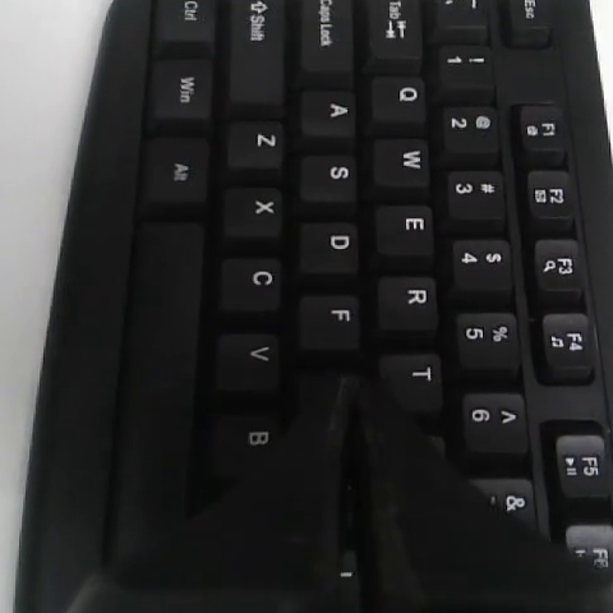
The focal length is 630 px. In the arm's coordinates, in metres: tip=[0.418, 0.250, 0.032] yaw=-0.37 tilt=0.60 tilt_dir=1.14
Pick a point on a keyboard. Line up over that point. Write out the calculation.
Keyboard: pixel (342, 185)
Spot straight below the gripper: (344, 453)
Error right in the picture ~ -0.002 m
Error up in the picture ~ 0.066 m
Picture right, in the arm's axes = (cos(yaw), sin(yaw)) = (cos(-0.37), sin(-0.37)) = (0.932, -0.362)
Picture up, in the arm's axes = (-sin(yaw), cos(yaw)) = (0.362, 0.932)
Move = error right * picture right + error up * picture up = -0.002 * (0.932, -0.362) + 0.066 * (0.362, 0.932) = (0.022, 0.062) m
Goal = tip + move = (0.418, 0.250) + (0.022, 0.062) = (0.440, 0.312) m
Length of the move = sqrt(0.022**2 + 0.062**2) = 0.066 m
Lined up to begin with (within 0.02 m)? 0.066 >= 0.02, so no
